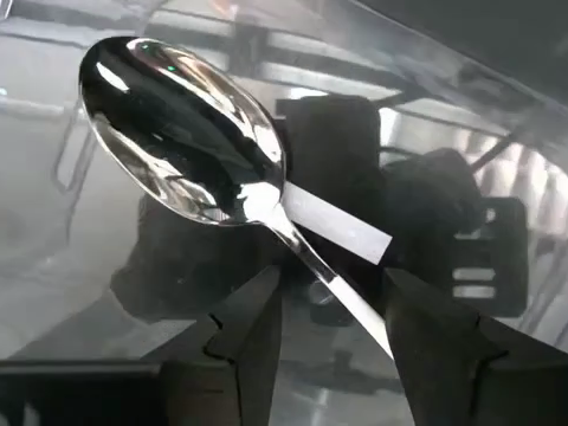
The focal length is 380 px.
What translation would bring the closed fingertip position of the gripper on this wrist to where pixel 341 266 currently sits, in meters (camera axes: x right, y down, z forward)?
(0.002, -0.006, -0.007)

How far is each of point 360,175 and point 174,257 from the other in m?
0.057

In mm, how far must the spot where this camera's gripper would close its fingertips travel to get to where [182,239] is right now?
44

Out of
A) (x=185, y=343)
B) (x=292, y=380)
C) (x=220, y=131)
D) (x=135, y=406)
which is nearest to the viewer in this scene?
(x=135, y=406)

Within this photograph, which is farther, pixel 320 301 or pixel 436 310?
pixel 320 301

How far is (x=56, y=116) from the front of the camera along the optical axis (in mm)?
103

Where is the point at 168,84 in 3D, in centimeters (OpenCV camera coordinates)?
(-2.6, -2.9, 8.7)

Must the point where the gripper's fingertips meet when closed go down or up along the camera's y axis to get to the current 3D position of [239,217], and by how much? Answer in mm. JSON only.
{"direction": "up", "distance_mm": 19}

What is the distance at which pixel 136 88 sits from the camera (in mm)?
86

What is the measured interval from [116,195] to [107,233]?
1.2 cm

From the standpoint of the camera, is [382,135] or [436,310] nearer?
[436,310]

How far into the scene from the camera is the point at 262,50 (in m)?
0.096

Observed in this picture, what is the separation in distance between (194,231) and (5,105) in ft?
0.205

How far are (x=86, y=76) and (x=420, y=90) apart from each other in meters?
0.079

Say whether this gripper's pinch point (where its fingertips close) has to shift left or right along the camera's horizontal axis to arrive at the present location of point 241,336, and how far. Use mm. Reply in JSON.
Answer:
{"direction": "left", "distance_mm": 20}

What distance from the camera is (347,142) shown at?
3.85 inches

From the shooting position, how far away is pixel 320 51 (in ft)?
0.313

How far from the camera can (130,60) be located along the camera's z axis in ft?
0.283

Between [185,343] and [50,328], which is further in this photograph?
[50,328]

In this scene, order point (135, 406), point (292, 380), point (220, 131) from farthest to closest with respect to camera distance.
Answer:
point (292, 380)
point (220, 131)
point (135, 406)

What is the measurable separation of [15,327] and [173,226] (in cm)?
5.9

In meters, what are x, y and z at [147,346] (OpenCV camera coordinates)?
(-0.041, 0.040, 0.115)

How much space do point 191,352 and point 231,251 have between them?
47 millimetres

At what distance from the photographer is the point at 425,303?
7.9 cm

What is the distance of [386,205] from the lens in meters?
0.100

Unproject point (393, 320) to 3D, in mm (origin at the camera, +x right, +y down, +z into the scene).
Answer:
(27, 26, 93)

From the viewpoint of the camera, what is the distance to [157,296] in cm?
11.4
